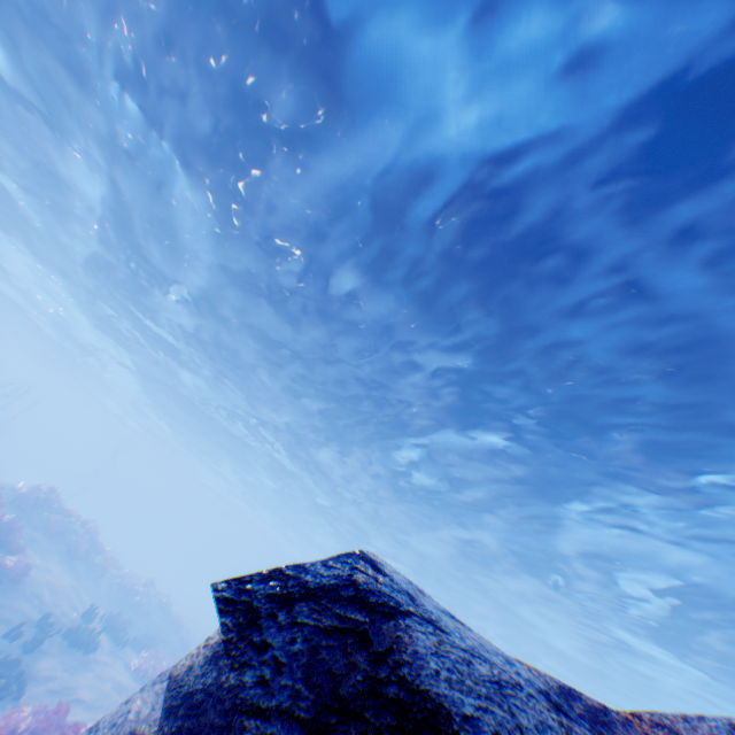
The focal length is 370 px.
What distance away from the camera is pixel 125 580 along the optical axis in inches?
925

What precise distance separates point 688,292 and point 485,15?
620cm

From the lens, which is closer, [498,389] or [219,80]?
[219,80]

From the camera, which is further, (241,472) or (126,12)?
(241,472)

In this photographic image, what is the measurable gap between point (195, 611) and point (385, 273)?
4416cm

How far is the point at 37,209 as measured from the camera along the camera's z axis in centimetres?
1869

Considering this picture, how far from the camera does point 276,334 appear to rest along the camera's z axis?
16000 millimetres

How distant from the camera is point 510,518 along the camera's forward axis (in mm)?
17531

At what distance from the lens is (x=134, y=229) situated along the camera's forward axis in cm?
1548

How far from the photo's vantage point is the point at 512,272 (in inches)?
342

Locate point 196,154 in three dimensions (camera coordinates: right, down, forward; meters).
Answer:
(-5.04, -6.30, 10.87)

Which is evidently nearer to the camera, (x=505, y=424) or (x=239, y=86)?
(x=239, y=86)

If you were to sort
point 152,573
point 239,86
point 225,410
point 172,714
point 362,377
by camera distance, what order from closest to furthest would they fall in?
point 172,714, point 239,86, point 362,377, point 225,410, point 152,573

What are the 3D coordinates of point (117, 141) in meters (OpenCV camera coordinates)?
(-8.26, -7.46, 12.16)

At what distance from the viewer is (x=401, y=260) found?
999 centimetres

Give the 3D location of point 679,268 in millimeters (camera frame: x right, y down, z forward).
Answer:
(5939, -1892, 7000)

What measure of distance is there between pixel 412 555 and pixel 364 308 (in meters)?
25.8

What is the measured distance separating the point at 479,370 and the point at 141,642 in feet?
76.0

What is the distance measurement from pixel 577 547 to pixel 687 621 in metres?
5.89

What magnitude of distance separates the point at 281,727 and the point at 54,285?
33681mm

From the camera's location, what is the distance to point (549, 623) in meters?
25.8

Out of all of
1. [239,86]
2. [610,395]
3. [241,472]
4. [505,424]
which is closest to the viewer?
[239,86]

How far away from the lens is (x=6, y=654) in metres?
12.0
